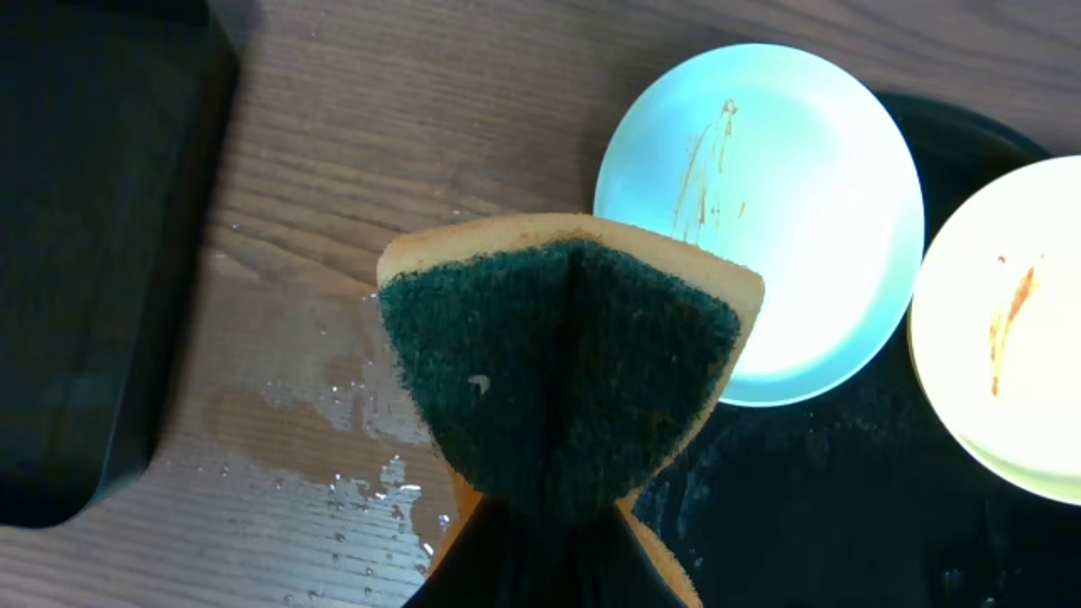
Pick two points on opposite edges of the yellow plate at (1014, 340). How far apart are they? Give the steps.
Real size ≈ 15.6 cm
Edges: (994, 181), (994, 472)
Size in the image = 472 - 181 = 291 px
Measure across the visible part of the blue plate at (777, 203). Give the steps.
Real size ≈ 18.9 cm
Edges: (676, 66), (872, 355)
Size in the image = sqrt((872 - 676)^2 + (355 - 66)^2) = 349 px
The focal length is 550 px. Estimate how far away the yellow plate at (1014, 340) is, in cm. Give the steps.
Depth = focal length * real size / size in the image = 550 * 15.6 / 291 = 29.5 cm
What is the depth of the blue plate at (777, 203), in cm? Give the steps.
Depth = focal length * real size / size in the image = 550 * 18.9 / 349 = 29.8 cm
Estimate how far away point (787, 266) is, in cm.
30.2
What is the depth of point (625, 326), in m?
0.066
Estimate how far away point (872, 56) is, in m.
0.336
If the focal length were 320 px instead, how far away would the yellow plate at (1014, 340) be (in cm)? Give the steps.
Depth = focal length * real size / size in the image = 320 * 15.6 / 291 = 17.2 cm
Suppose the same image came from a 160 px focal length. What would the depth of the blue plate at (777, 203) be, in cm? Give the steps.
Depth = focal length * real size / size in the image = 160 * 18.9 / 349 = 8.7 cm
